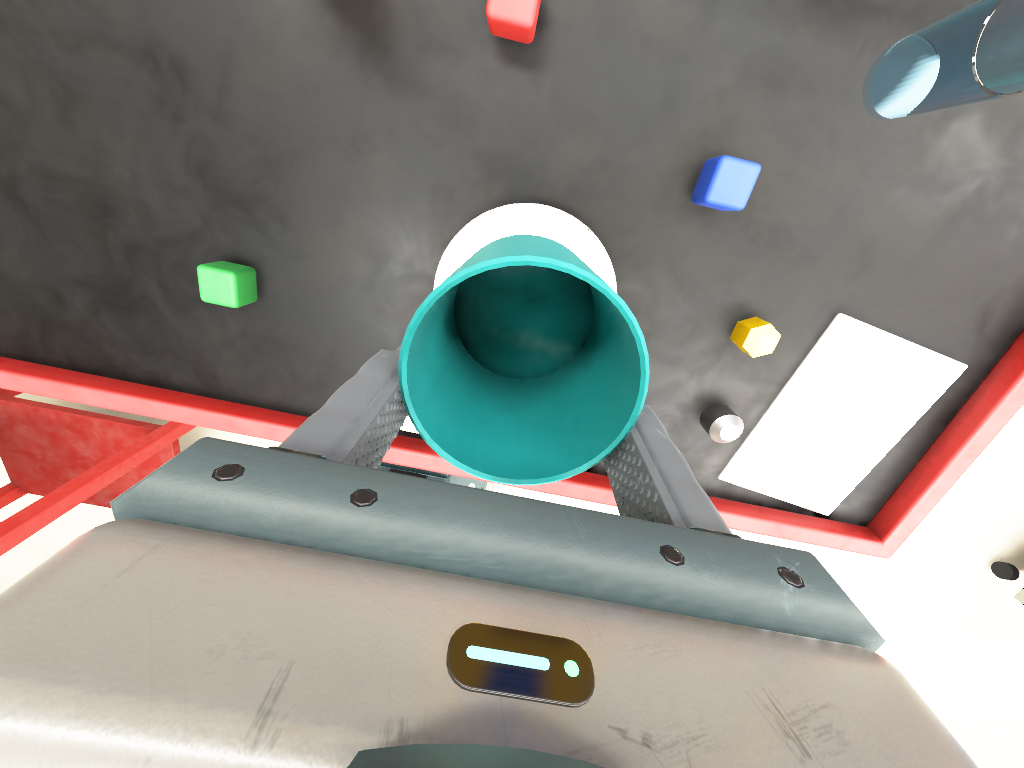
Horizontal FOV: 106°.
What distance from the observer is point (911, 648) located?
1899 millimetres

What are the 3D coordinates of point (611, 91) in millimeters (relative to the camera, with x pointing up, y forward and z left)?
(242, 319, -82)

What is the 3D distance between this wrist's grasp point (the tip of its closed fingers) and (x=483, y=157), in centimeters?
23.4

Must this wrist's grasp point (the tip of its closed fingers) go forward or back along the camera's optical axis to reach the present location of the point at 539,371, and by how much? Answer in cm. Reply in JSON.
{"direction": "forward", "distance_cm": 2.7}

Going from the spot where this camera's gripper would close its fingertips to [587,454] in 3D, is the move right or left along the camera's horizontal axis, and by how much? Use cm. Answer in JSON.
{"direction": "right", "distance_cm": 2.8}

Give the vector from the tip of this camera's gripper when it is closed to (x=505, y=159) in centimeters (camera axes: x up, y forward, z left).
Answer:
(18.8, 13.4, 0.7)

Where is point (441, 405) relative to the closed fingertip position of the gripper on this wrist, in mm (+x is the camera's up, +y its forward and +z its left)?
(-20, -44, 31)

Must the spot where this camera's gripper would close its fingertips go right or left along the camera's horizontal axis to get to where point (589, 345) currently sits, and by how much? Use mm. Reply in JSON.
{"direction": "right", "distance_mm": 42}

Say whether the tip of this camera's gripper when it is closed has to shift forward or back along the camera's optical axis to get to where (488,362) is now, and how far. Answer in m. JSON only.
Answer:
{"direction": "forward", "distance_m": 0.025}

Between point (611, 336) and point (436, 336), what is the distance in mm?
80

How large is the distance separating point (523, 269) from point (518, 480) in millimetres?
117

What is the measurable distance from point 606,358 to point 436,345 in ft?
0.261

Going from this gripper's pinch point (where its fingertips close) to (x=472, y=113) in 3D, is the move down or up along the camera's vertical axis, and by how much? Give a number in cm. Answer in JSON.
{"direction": "up", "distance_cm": 22.0}

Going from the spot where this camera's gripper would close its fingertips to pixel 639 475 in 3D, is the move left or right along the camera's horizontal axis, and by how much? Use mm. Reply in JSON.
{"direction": "right", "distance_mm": 39}

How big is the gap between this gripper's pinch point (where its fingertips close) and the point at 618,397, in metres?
0.070

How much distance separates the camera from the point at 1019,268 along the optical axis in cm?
36.5

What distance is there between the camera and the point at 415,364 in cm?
14.4

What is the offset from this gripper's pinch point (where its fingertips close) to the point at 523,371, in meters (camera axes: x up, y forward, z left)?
(-0.003, 0.027, -0.005)

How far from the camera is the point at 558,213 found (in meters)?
0.345

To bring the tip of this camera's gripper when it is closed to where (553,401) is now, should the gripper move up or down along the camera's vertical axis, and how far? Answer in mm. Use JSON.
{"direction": "down", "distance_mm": 20}
